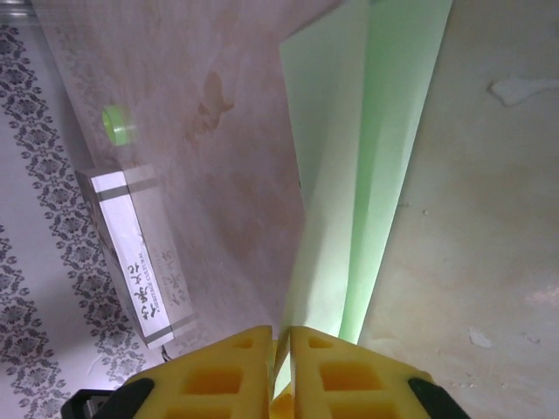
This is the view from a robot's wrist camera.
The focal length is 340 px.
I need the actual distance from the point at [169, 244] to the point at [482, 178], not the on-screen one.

13.7 in.

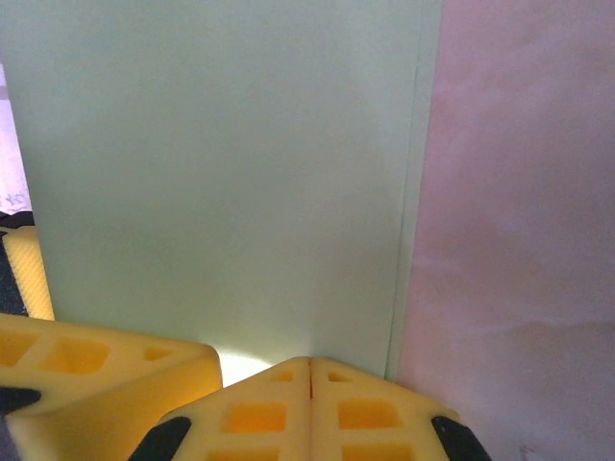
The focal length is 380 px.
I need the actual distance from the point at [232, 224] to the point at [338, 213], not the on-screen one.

1.0 in.

